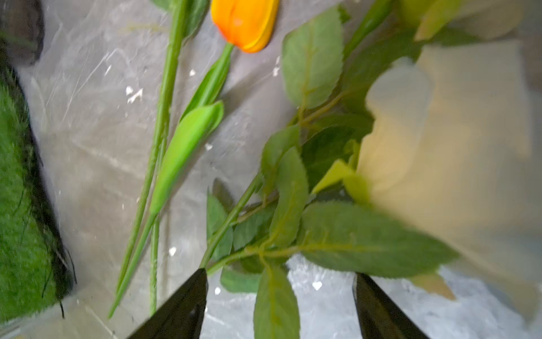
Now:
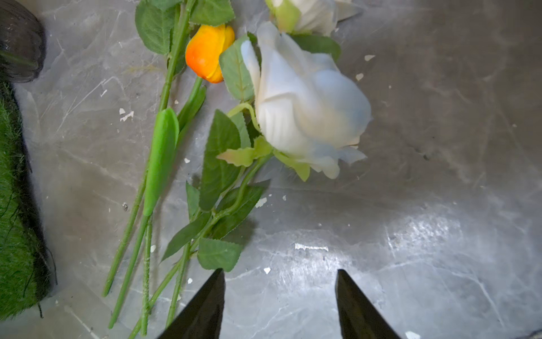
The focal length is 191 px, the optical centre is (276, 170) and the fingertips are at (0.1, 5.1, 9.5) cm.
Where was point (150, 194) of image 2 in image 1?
[166, 189]
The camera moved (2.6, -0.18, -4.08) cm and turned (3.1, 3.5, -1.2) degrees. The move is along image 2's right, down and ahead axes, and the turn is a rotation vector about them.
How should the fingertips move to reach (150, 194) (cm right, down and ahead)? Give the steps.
In image 1: (166, 189)
Lens distortion: small
With the camera's turn undone = (166, 189) rotated by (-3.1, -3.5, 1.2) degrees = (149, 198)
Disparity in y = 198 - 194 = 4 px, too small to triangulate
Depth by eye ≈ 16.9 cm
Right of the camera ≈ -11.3 cm
Down from the camera ≈ 2.0 cm
From the fingertips = (right, down, depth) - fingertips = (-11.3, 2.0, 16.9) - (0.1, 5.1, 9.5) = (-11.4, -3.1, 7.4) cm
If I closed now, would that point be between the fingertips? no
